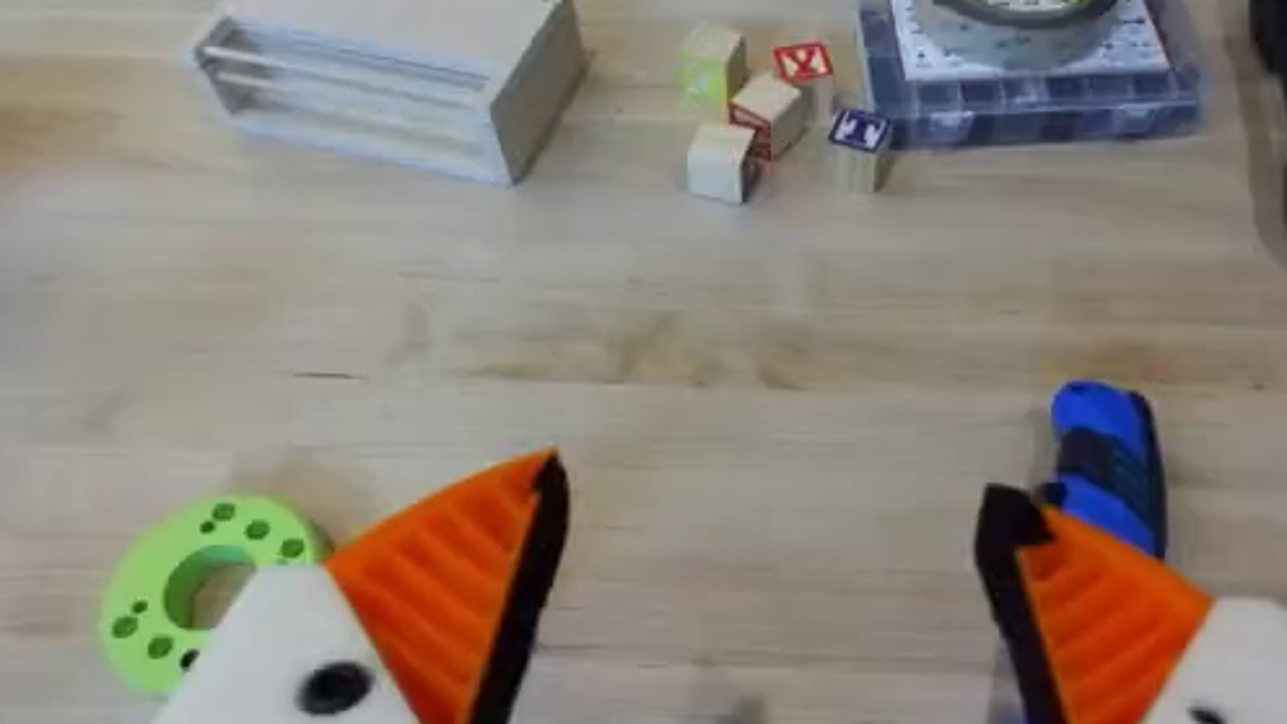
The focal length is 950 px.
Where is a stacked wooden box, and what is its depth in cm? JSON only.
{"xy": [387, 79], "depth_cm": 52.6}
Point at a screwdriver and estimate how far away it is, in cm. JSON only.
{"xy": [1106, 465], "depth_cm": 39.7}
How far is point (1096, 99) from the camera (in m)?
0.52
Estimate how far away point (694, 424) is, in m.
0.45
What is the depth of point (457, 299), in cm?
49.1
